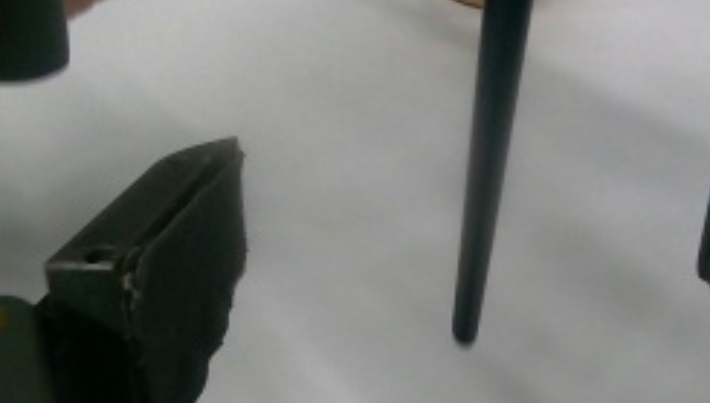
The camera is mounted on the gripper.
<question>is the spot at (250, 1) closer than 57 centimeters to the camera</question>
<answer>Yep</answer>
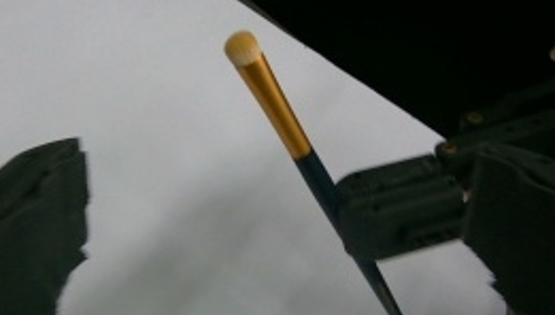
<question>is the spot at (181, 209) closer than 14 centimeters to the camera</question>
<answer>Nope</answer>
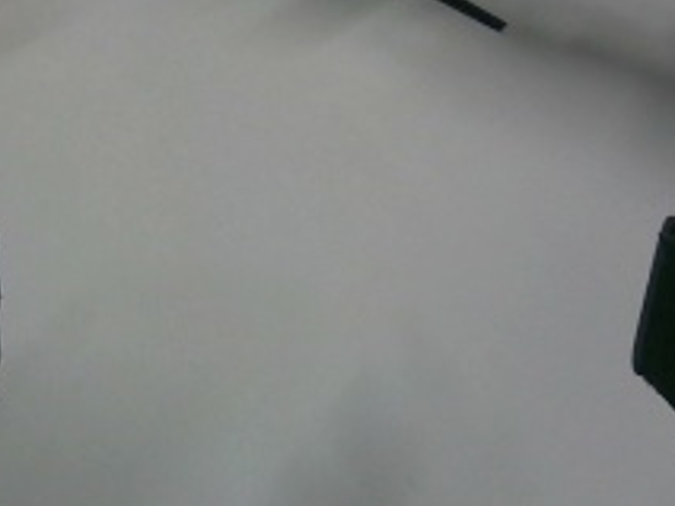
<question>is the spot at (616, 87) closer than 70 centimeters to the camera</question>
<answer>Yep</answer>
